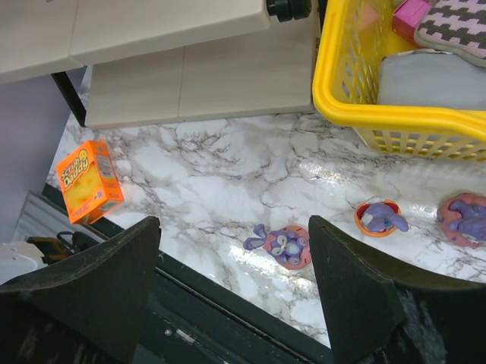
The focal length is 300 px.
the purple bunny near x=380, y=218 depth along approach from fingertips - 9.7 cm.
TCP lateral offset to the purple bunny near x=380, y=218 - Right 15.4 cm.
